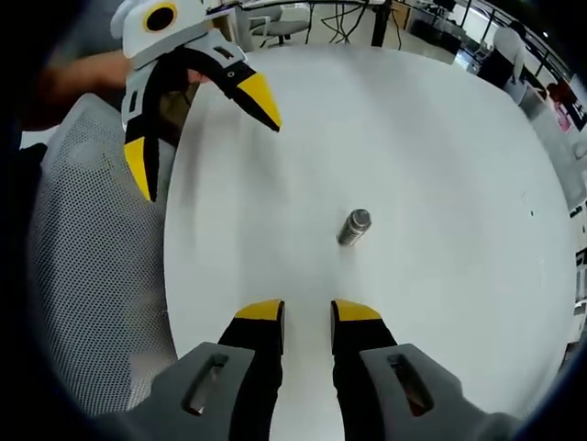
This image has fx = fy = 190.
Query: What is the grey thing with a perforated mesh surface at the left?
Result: It looks like the mesh back of a chair.
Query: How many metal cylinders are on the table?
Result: Just one.
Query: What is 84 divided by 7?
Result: 84 divided by 7 is 12.
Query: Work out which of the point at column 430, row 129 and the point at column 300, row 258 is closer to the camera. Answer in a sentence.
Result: In the depth comparison of the point at column 430, row 129 and the point at column 300, row 258, the closer one is the point at column 300, row 258.
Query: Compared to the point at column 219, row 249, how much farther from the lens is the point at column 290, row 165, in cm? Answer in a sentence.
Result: The point at column 290, row 165 is more remote from the camera than the point at column 219, row 249 by 2.8 cm.
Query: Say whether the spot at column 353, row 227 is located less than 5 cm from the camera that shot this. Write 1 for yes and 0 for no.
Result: 0
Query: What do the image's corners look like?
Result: Dark and vignetted.
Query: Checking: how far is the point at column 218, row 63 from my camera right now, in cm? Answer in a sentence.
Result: The estimated depth of the point at column 218, row 63 from the camera is 10.8 cm.
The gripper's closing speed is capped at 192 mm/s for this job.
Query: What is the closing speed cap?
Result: The closing speed is capped at 192 mm/s.
